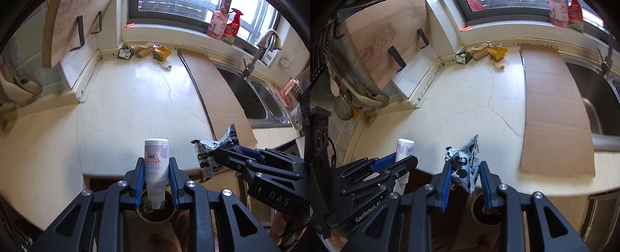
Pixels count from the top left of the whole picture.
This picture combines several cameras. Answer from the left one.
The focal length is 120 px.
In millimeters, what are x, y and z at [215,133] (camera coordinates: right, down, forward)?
(141, 5, 250)

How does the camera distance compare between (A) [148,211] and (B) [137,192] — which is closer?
(B) [137,192]

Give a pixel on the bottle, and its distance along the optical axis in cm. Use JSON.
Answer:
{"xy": [156, 161], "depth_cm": 10.5}

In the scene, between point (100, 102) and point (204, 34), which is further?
point (204, 34)

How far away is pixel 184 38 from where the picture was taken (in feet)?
1.451

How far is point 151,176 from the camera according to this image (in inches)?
4.04

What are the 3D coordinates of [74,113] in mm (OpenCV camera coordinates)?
(-201, -43, 249)

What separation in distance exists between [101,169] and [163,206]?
29.40 inches

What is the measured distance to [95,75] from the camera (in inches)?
13.07

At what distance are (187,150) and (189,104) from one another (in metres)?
0.130

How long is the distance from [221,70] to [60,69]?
2.234 ft

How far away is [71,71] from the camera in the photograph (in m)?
0.222

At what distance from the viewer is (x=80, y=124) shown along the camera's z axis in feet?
0.779

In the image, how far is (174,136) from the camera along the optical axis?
24.6 centimetres

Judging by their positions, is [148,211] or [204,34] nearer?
[204,34]

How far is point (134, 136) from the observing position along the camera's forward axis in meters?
0.237

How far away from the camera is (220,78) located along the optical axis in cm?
38.9

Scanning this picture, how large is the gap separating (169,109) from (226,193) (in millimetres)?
238
